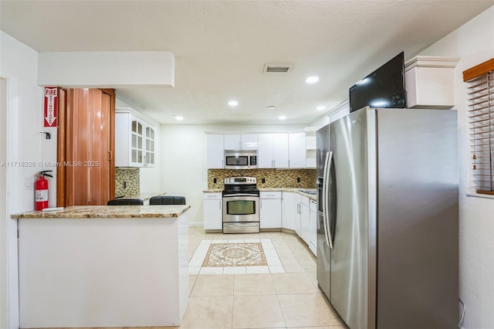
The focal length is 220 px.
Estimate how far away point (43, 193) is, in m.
2.002
